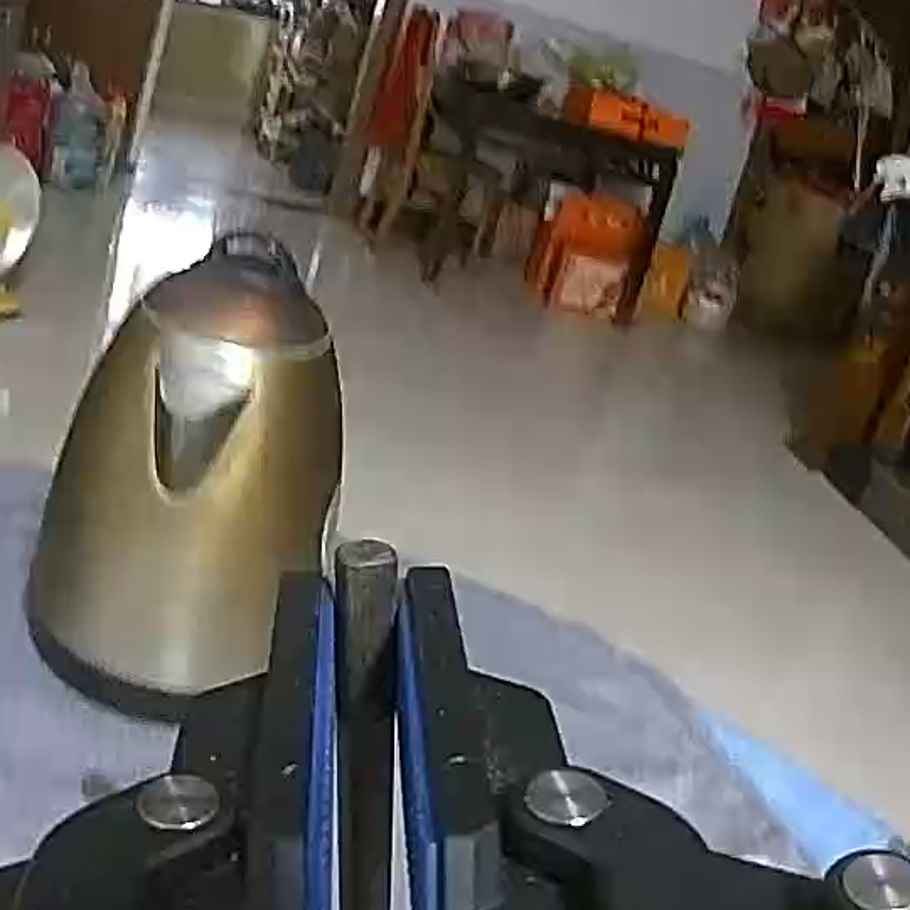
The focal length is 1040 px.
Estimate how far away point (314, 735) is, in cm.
9.2
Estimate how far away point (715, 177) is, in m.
4.781
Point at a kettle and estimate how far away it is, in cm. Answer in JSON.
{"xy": [194, 487], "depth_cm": 45.9}
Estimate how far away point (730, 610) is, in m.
2.032
